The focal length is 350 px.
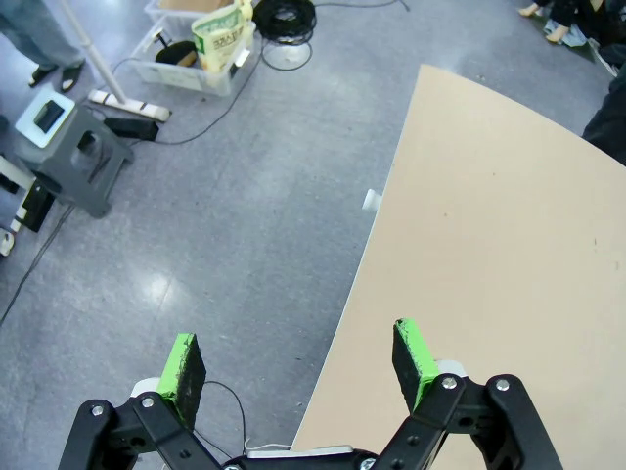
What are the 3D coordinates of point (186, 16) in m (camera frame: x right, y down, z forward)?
(-0.643, -1.140, 1.478)

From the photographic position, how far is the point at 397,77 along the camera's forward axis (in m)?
1.548

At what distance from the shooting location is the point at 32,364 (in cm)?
120.5

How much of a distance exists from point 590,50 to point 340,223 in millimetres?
2387

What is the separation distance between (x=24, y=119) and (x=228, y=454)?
5.044 ft

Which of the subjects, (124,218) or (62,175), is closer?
(62,175)

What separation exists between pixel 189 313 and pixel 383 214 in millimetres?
1060

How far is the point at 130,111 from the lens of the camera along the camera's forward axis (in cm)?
150.9

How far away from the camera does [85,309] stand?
50.03 inches

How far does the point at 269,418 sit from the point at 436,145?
1091 millimetres

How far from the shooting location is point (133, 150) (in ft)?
4.804

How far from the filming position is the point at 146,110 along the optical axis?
149.3 cm

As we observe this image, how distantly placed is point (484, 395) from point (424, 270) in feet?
0.970

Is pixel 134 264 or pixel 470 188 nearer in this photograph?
pixel 470 188

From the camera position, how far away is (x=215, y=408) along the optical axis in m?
1.156

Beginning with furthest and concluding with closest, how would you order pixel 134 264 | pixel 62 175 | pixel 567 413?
pixel 134 264 > pixel 62 175 > pixel 567 413

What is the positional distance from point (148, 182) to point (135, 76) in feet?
2.271

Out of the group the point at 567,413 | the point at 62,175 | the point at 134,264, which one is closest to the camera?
the point at 567,413

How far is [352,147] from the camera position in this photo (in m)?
1.435

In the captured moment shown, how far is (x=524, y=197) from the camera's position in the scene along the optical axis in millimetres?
404

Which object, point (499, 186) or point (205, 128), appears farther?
point (205, 128)

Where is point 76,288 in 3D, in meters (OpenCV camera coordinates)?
(-1.026, 0.210, 1.299)

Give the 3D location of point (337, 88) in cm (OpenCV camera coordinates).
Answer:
(11.6, -69.3, 152.5)
